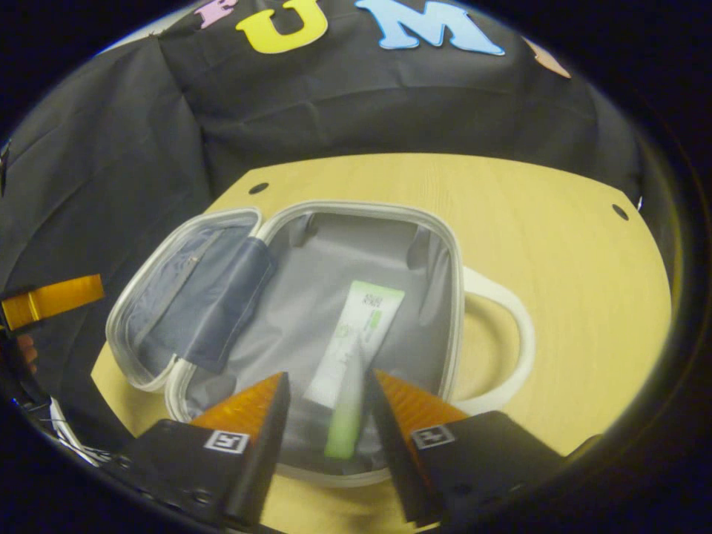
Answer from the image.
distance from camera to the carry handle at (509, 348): 17.7 centimetres
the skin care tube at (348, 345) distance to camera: 21.2 centimetres
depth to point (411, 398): 10.1 centimetres
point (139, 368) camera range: 17.1 centimetres
